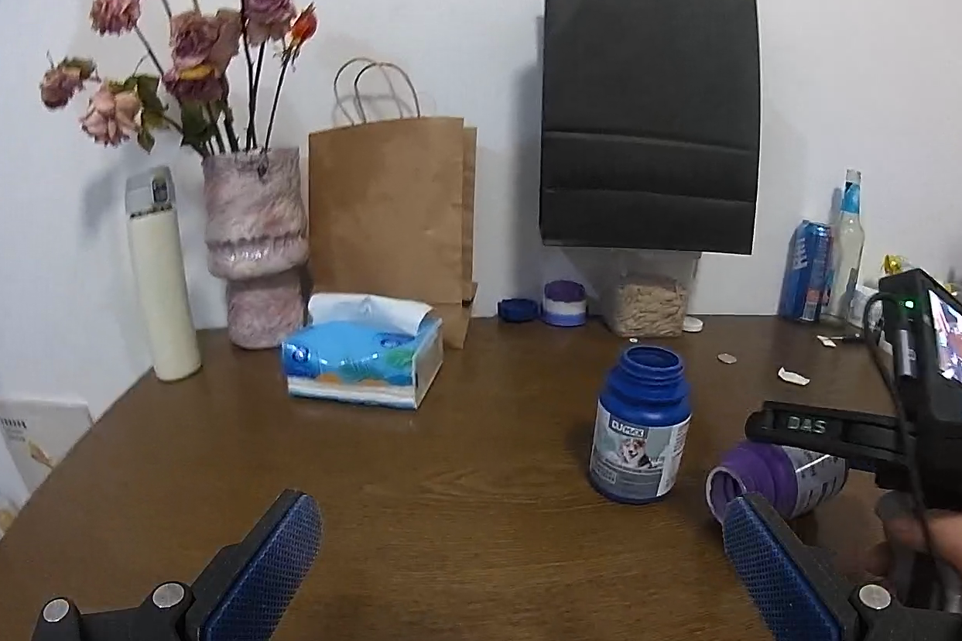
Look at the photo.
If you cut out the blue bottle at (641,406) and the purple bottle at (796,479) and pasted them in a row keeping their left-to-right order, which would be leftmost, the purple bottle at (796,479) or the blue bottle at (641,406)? the blue bottle
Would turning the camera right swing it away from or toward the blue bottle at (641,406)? toward
